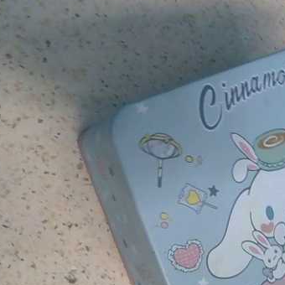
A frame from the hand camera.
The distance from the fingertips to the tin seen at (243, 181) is 101 millimeters.
